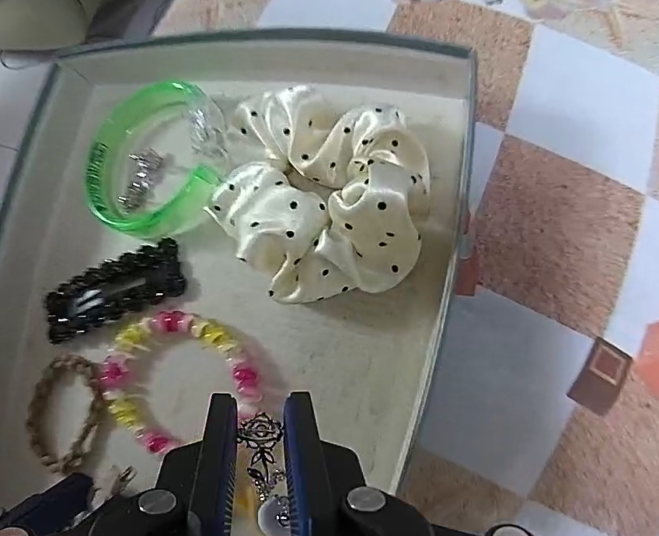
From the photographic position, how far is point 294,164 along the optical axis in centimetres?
17.9

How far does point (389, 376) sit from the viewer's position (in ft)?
0.571

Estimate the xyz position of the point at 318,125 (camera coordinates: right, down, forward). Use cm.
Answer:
(-0.3, -5.4, 17.6)

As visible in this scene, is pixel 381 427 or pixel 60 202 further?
pixel 60 202

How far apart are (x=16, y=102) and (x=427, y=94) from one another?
4.340 ft

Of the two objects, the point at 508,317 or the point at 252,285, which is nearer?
the point at 508,317

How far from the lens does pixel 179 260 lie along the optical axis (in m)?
0.201

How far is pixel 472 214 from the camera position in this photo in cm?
18.2

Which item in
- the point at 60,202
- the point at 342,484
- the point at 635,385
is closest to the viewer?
the point at 342,484

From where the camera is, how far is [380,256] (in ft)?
0.521

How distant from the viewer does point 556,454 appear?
156 millimetres

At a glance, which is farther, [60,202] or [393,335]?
[60,202]

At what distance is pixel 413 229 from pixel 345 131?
0.052 metres

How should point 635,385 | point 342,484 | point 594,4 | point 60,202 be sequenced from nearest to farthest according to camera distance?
point 342,484 → point 635,385 → point 594,4 → point 60,202

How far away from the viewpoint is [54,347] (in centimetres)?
21.0

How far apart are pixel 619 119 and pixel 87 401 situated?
0.272m

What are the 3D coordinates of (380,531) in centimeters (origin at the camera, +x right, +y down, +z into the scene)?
(0.9, 4.2, 6.9)

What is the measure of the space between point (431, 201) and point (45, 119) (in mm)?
196

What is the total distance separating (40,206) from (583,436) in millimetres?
276

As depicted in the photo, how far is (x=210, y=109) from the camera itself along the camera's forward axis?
0.647 feet

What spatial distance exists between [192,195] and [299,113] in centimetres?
5.5

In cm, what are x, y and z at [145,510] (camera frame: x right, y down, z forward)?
(-2.9, 4.0, 6.7)

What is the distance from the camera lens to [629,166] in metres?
0.169
